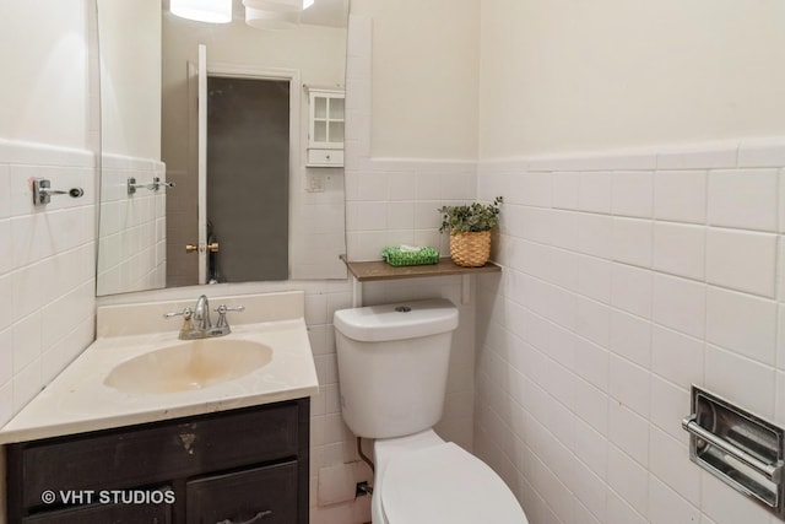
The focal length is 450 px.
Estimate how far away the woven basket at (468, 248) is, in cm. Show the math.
Edge pixels: (449, 248), (491, 248)
True span ~ 14.3 cm
Span in pixels = 491 - 449 = 42 px
Distance = focal length * true span / span in pixels = 450 * 14.3 / 42 = 153.2 cm
